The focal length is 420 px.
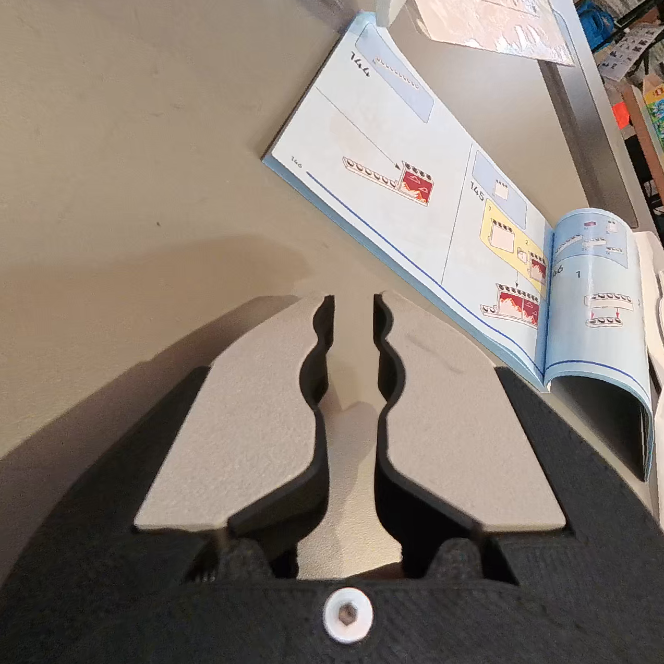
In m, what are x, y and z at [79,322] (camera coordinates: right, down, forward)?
(-0.066, -0.003, 0.116)

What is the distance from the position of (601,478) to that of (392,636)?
44mm

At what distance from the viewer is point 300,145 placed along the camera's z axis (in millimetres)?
170

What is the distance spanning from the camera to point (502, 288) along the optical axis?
231mm

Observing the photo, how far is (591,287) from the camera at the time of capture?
23.4 centimetres

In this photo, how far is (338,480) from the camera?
0.15 meters

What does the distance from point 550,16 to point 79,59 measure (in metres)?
0.49

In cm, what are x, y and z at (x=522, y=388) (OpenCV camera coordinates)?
(4.1, 1.2, 8.7)

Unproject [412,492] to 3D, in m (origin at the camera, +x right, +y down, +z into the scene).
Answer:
(0.013, 0.026, 0.068)

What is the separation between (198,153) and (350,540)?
0.14 meters

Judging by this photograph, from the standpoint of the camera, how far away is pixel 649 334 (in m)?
0.36

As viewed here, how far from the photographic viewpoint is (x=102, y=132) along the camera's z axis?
131mm

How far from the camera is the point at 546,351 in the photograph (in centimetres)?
24.0

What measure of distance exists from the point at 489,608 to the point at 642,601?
2.2cm

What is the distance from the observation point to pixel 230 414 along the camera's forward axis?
3.33 inches

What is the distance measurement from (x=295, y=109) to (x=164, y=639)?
180 mm

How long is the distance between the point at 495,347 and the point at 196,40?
0.19 m

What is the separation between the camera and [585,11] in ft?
10.09
